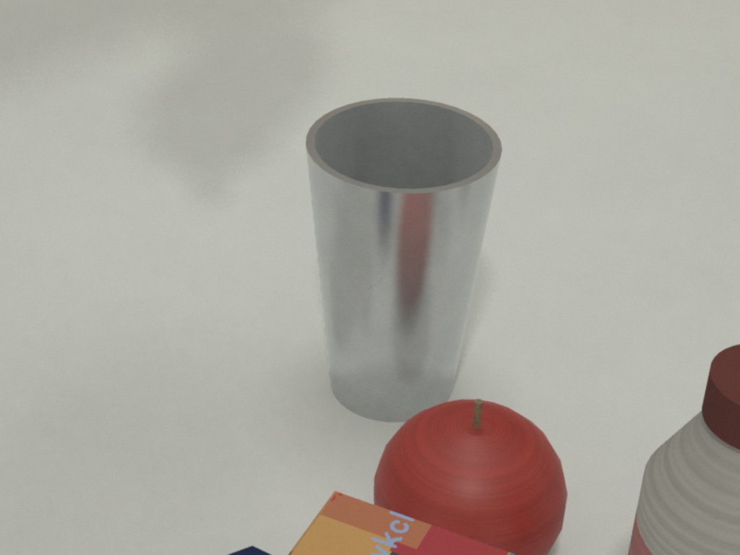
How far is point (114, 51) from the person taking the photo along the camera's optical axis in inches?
31.31

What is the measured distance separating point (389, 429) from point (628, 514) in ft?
0.309

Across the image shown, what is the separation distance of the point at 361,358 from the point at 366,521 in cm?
26.1

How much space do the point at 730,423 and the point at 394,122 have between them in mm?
213

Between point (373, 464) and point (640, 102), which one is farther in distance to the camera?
point (640, 102)

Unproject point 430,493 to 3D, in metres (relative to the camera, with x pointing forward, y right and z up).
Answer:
(0.437, 0.019, -0.066)

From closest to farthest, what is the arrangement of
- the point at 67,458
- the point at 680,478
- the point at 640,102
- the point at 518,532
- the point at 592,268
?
the point at 680,478 < the point at 518,532 < the point at 67,458 < the point at 592,268 < the point at 640,102

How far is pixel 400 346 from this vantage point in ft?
1.684

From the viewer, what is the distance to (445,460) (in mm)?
439

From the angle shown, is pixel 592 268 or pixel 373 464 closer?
pixel 373 464

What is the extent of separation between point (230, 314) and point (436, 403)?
10.3 cm

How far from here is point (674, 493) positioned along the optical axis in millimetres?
370

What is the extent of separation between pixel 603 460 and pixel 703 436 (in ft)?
0.525

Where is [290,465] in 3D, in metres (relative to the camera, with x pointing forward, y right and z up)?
(0.517, -0.029, -0.068)

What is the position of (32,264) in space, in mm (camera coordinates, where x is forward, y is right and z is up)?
(618, -147, 6)

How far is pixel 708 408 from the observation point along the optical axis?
0.361 m

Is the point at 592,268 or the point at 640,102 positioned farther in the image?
the point at 640,102

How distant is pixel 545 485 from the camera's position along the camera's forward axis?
443 mm

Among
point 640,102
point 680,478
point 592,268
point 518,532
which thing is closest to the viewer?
point 680,478

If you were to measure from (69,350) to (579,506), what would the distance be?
0.693 feet

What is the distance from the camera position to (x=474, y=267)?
0.511 m

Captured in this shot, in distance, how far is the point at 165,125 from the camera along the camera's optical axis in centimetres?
72.6

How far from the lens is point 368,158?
53.2cm
